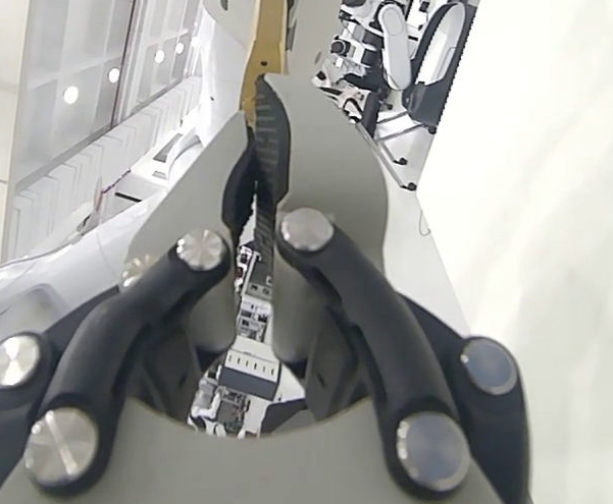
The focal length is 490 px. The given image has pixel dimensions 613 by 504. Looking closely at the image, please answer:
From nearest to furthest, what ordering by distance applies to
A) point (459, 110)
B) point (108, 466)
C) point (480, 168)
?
1. point (108, 466)
2. point (480, 168)
3. point (459, 110)

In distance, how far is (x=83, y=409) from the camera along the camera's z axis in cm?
6.6

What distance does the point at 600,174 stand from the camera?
0.434m

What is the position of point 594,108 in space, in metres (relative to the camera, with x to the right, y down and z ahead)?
(0.267, -0.130, 0.450)

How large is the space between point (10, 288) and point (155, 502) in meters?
0.550

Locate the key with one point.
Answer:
[250,100]

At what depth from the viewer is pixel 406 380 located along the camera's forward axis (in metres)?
0.072

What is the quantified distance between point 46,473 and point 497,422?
0.194 ft

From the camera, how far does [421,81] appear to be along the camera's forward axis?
281.6cm

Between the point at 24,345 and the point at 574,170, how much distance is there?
502 mm

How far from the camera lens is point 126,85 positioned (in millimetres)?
5434

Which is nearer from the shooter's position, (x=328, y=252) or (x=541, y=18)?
(x=328, y=252)

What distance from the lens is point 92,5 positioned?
428.7 centimetres

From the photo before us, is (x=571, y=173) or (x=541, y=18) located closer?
(x=571, y=173)

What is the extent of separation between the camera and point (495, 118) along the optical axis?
0.661 m

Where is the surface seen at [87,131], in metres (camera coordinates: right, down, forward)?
(-2.473, -1.306, 5.230)

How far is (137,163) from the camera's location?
5.980 metres

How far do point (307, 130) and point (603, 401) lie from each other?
0.386 m
